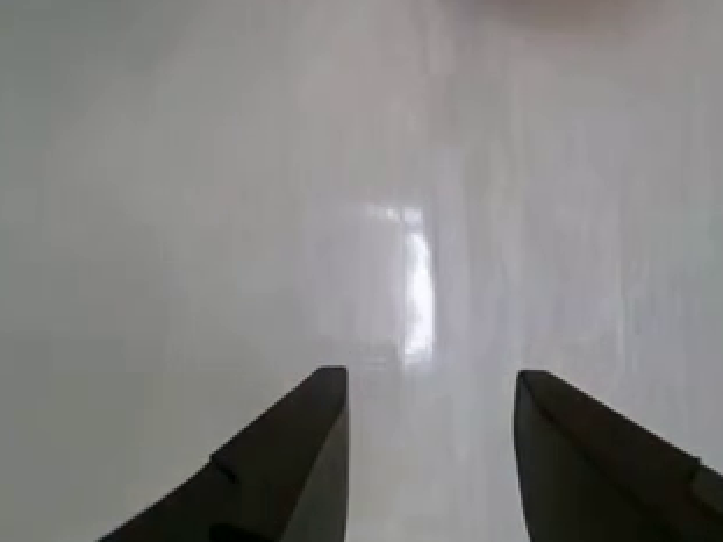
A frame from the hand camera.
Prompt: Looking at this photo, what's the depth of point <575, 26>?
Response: Relative to the camera, point <575, 26> sits at a depth of 382 mm.

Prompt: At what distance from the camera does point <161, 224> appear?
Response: As far as I can tell, point <161, 224> is 344 mm from the camera.

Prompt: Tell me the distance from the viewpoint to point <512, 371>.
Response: Point <512, 371> appears at a camera distance of 357 mm.

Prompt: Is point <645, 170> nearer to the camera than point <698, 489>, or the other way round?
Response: Of the two, point <698, 489> and point <645, 170>, the one nearest the camera is point <698, 489>.

